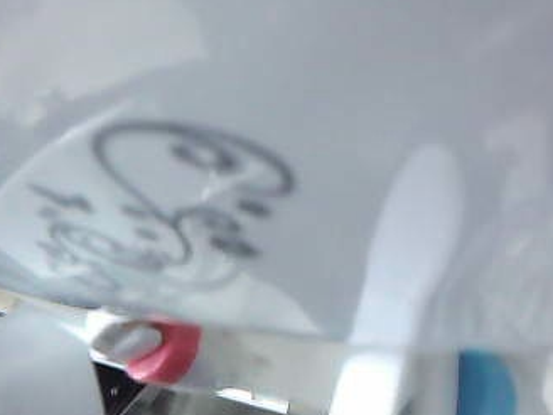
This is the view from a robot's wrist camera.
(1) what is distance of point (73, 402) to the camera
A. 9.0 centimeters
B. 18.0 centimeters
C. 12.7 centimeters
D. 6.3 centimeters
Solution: C.
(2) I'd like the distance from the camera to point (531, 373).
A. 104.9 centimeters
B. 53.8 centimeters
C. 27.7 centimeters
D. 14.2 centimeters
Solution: D.
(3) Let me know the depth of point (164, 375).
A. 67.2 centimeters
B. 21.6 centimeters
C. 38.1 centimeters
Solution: B.
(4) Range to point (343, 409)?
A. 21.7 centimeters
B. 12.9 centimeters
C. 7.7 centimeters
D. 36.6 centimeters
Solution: B.
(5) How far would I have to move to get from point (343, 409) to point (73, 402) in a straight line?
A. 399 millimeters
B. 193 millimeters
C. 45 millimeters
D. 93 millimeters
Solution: C.
